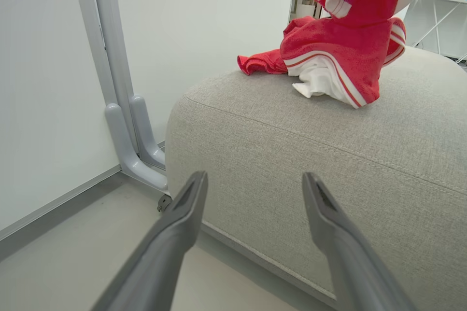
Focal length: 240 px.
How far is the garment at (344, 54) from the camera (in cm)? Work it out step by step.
Real span ≈ 15.8 cm
Edge pixels: (280, 54), (401, 54)
Span in the image = 401 - 280 = 121 px
Distance from the camera = focal length * real span / span in the image = 240 * 15.8 / 121 = 31.3 cm
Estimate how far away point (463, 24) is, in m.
2.842
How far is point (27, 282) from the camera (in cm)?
42.4
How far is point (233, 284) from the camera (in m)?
0.463
